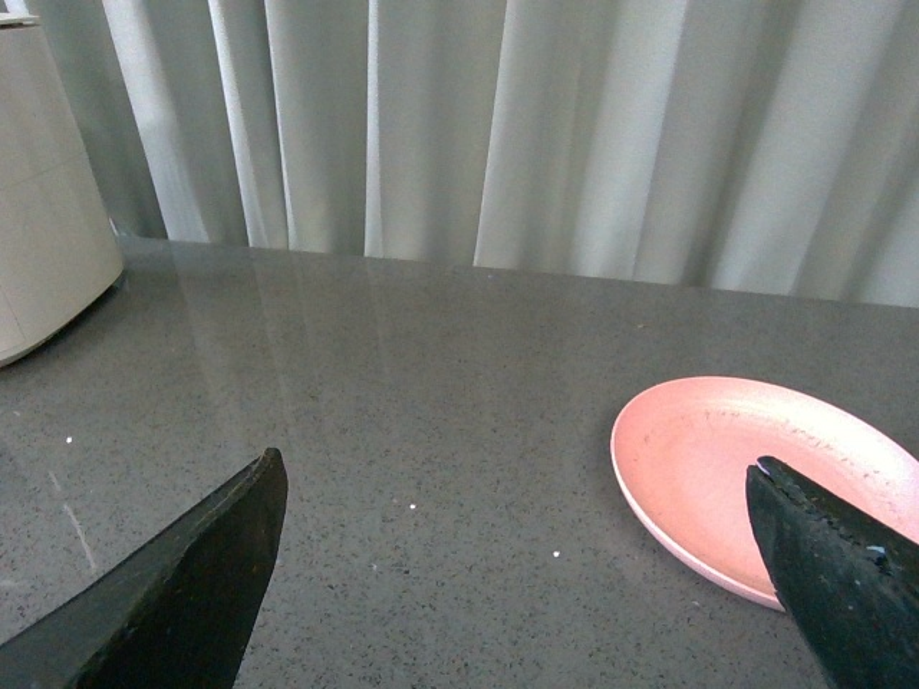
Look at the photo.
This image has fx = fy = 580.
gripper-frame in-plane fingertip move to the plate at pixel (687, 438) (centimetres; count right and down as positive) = [+18, +23]
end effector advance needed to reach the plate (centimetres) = 29
